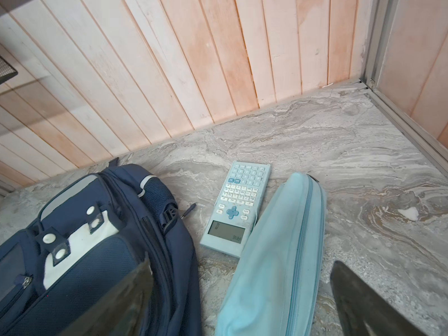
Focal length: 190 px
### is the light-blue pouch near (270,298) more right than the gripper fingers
yes

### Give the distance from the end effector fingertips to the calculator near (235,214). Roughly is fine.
My estimate: 0.22 metres.

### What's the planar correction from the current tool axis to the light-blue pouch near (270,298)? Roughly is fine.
Move the gripper 0.03 metres right and 0.12 metres down.

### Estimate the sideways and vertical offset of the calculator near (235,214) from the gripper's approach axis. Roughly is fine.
To line the gripper up with the calculator near (235,214) in its own frame, it should move 0.01 metres left and 0.12 metres down.

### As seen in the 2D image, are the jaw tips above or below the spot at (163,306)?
In the 2D image, the jaw tips are above the spot at (163,306).

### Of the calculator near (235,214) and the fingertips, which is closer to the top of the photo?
The calculator near (235,214) is closer to the top edge than the fingertips.

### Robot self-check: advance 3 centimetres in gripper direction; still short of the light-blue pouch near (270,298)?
yes

